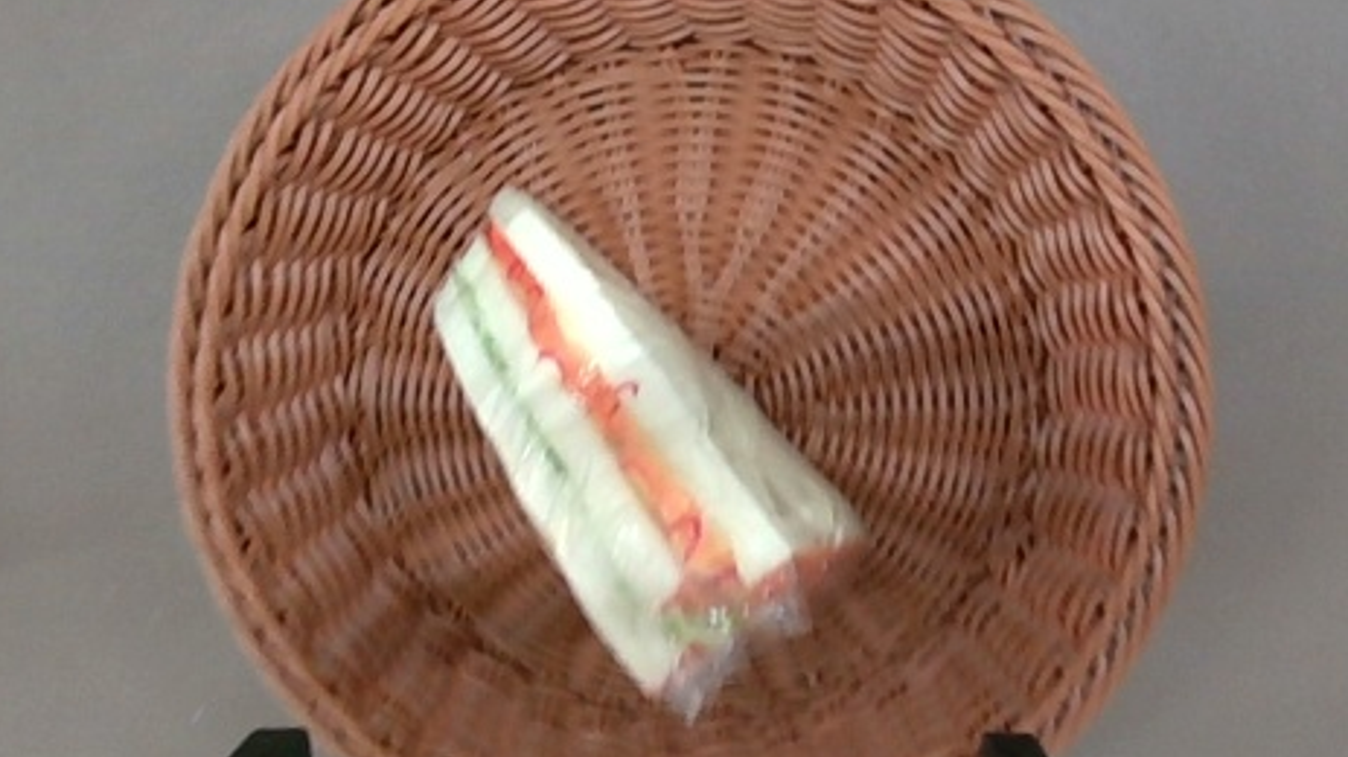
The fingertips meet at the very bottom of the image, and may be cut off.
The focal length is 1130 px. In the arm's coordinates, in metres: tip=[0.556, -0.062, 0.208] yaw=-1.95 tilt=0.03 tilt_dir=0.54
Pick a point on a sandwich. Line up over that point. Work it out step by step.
Sandwich: pixel (630, 446)
Spot straight below the gripper: (691, 566)
Offset right in the picture ≈ -0.015 m
Offset up in the picture ≈ 0.022 m
Picture right, in the arm's axes = (cos(yaw), sin(yaw)) = (cos(-1.95), sin(-1.95)) = (-0.370, -0.929)
Picture up, in the arm's axes = (-sin(yaw), cos(yaw)) = (0.929, -0.370)
Move = offset right * picture right + offset up * picture up = -0.015 * (-0.370, -0.929) + 0.022 * (0.929, -0.370) = (0.026, 0.006) m
New position = tip + move = (0.556, -0.062) + (0.026, 0.006) = (0.582, -0.056) m
Distance to move = sqrt(0.026^2 + 0.006^2) = 0.027 m
Lined up before moving (within 0.02 m)? 0.027 >= 0.02, so no
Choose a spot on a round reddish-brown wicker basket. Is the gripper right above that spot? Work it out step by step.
Round reddish-brown wicker basket: pixel (1023, 199)
Spot straight below the gripper: (691, 566)
Offset right in the picture ≈ 0.094 m
Offset up in the picture ≈ 0.080 m
Picture right, in the arm's axes = (cos(yaw), sin(yaw)) = (cos(-1.95), sin(-1.95)) = (-0.370, -0.929)
Picture up, in the arm's axes = (-sin(yaw), cos(yaw)) = (0.929, -0.370)
Move = offset right * picture right + offset up * picture up = 0.094 * (-0.370, -0.929) + 0.080 * (0.929, -0.370) = (0.040, -0.117) m
New position = tip + move = (0.556, -0.062) + (0.040, -0.117) = (0.596, -0.179) m
Distance to move = sqrt(0.040^2 + (-0.117)^2) = 0.124 m
Lined up (within 0.02 m)? 0.124 >= 0.02, so no
